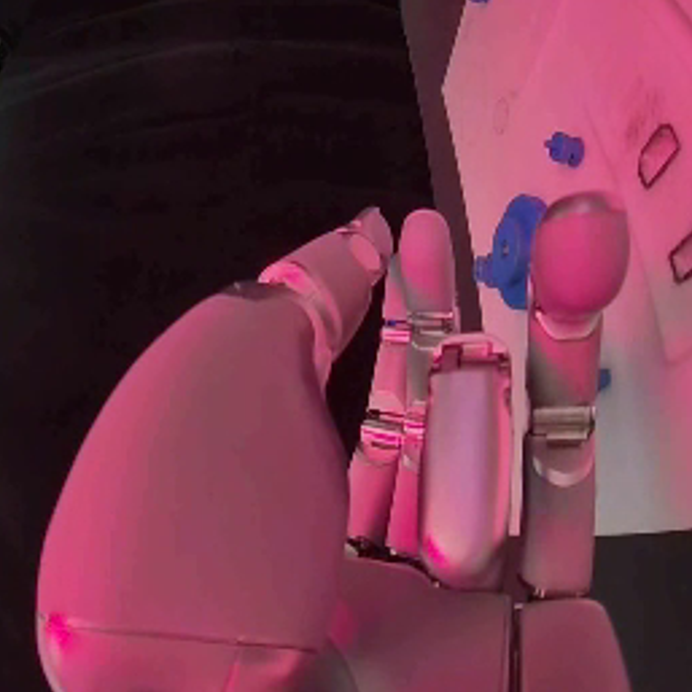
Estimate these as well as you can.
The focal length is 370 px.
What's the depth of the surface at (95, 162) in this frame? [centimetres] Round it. 71 cm
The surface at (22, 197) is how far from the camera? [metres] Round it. 0.68 m
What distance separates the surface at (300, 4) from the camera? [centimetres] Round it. 94 cm
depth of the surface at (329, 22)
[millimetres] 910 mm
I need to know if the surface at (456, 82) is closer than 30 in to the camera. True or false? true
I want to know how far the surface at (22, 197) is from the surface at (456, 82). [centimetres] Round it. 101 cm
